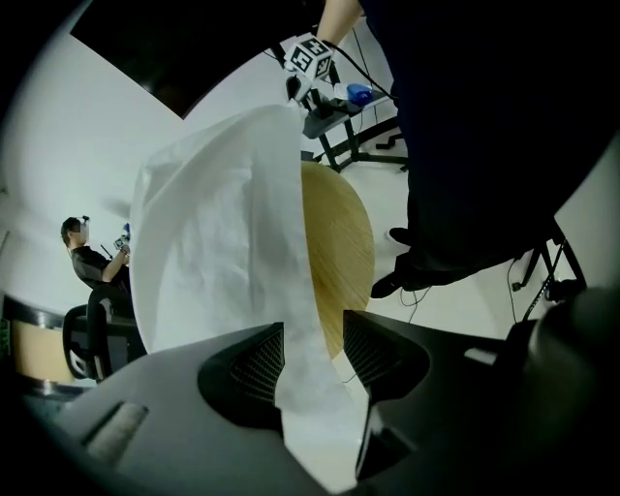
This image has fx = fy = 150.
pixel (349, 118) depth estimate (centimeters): 53.7
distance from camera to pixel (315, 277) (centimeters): 26.2
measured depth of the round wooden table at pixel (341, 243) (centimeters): 26.3
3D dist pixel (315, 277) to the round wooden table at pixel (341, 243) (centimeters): 7.8
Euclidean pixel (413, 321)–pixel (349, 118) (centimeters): 110.3
